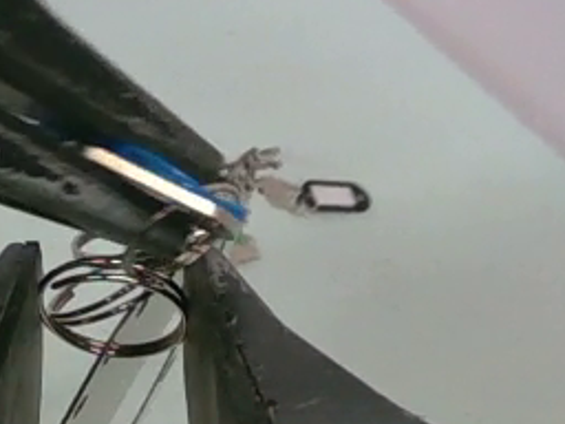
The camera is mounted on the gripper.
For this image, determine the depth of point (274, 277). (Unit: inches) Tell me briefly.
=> Looking through the camera, point (274, 277) is about 21.0 inches away.
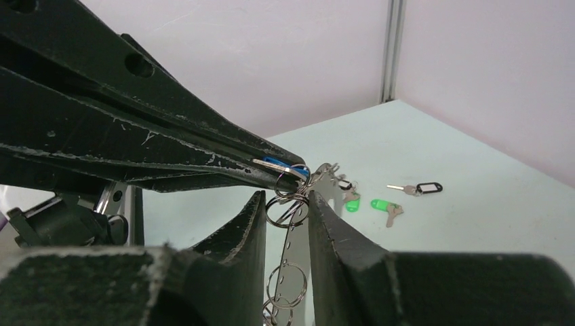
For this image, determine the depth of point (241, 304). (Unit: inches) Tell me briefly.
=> Looking through the camera, point (241, 304) is about 2.6 inches away.
